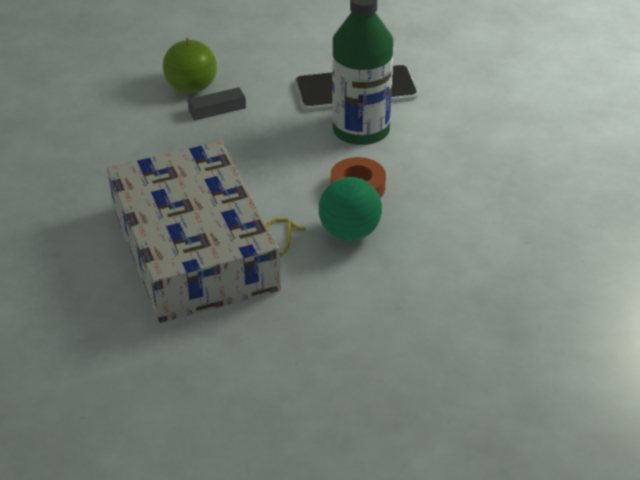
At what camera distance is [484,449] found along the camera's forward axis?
1081mm

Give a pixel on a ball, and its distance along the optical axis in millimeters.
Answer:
[350,209], 1242 millimeters

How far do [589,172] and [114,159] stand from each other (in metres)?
0.538

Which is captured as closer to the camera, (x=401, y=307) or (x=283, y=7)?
(x=401, y=307)

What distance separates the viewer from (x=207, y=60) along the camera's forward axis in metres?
1.458

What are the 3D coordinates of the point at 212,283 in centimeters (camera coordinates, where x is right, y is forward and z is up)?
(-10.5, 119.1, -4.2)

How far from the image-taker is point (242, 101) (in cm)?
145.7

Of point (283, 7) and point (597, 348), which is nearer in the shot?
point (597, 348)

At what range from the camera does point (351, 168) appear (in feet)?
4.442

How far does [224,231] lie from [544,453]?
0.378 metres

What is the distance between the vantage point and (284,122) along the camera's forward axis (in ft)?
4.742

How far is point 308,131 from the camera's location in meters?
1.432

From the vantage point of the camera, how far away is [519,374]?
1146 mm

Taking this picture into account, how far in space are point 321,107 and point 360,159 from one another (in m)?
0.126

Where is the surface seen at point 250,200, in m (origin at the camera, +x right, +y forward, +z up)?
(-0.071, 1.249, 0.040)

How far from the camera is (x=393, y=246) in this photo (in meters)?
1.281

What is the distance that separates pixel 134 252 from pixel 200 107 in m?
0.262

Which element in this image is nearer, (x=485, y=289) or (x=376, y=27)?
(x=485, y=289)
